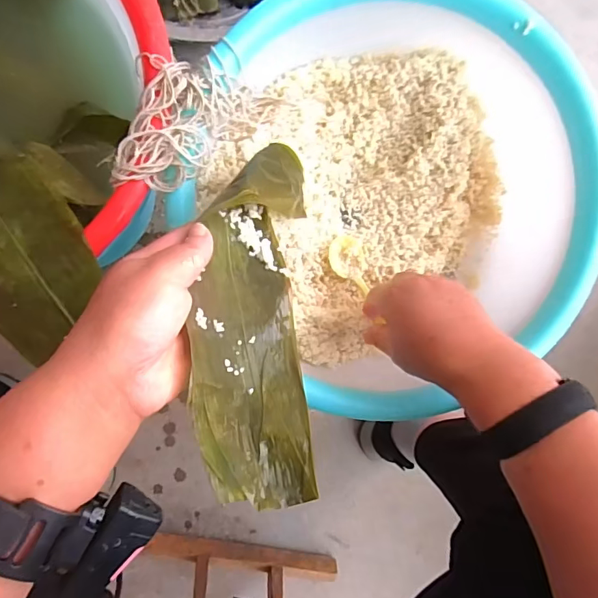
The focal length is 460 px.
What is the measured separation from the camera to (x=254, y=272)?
33.3cm

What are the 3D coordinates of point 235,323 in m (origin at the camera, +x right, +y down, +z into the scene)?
(-0.043, 0.017, 0.303)

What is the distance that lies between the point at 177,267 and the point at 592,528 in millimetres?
276

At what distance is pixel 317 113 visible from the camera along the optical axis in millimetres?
479

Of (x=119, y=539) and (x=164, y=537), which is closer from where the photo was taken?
(x=119, y=539)

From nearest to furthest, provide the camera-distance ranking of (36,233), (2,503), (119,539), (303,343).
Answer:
(2,503), (119,539), (36,233), (303,343)

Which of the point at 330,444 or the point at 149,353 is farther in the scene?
the point at 330,444

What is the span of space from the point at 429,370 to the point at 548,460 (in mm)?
91

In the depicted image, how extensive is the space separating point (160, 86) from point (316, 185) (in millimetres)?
185

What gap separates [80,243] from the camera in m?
0.356

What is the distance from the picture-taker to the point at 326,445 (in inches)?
29.81

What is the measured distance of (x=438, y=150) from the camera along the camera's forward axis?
1.596 feet

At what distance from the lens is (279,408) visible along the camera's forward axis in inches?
11.34

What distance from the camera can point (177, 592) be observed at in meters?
0.724

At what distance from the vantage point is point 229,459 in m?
0.255

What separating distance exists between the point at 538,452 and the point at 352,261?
0.252 m

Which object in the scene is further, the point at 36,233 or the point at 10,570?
the point at 36,233

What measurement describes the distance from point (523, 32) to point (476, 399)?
308 mm

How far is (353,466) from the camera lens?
757 mm

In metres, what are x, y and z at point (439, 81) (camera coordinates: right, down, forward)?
(0.127, -0.199, 0.465)

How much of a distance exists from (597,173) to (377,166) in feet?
0.621

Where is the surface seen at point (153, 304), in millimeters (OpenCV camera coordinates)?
(-75, 3, 233)

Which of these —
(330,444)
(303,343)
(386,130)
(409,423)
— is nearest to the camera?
(303,343)
